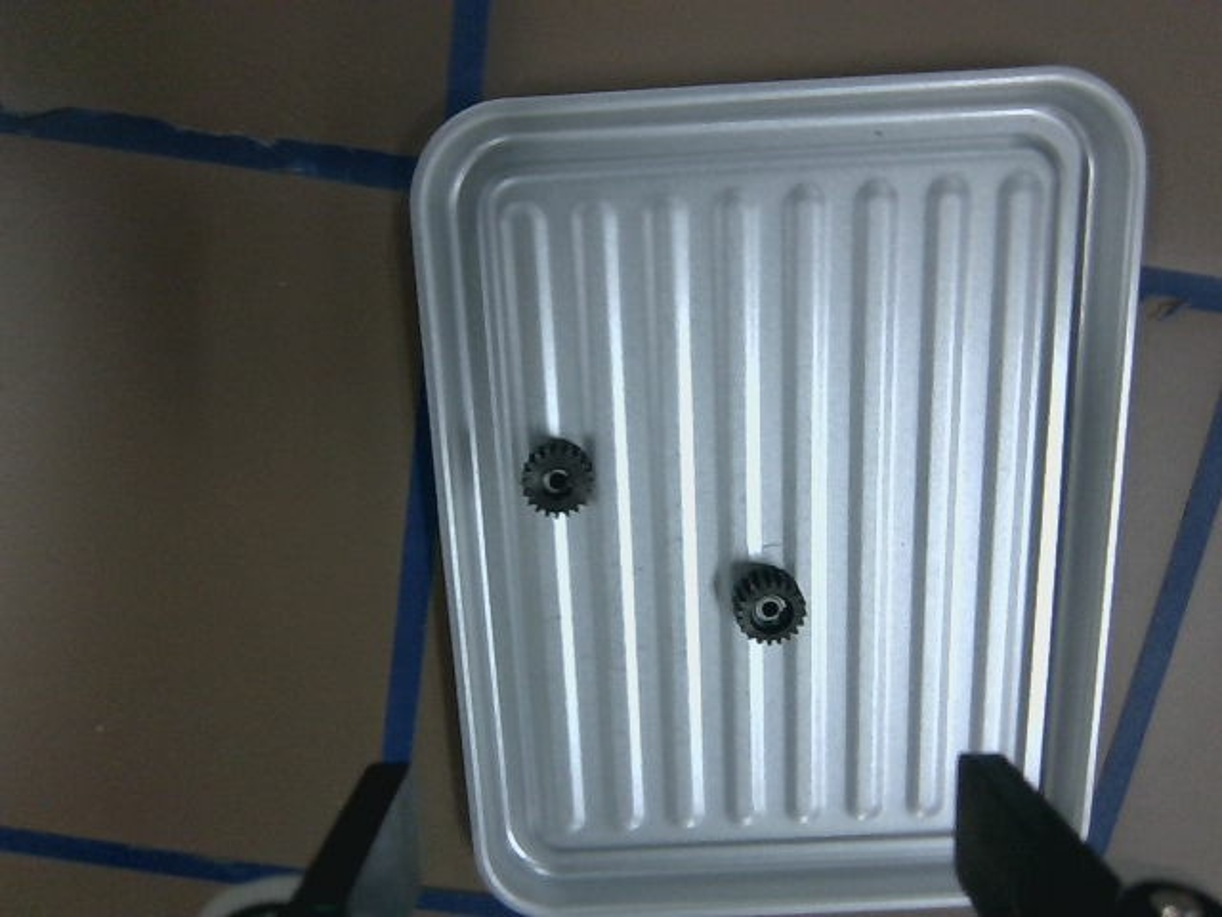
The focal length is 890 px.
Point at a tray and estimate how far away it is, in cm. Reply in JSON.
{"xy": [455, 230], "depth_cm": 25.3}
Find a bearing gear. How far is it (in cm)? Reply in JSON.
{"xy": [764, 604], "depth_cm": 27.3}
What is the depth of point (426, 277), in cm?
24.8
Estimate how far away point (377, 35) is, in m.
0.244
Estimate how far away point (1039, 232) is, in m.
0.253
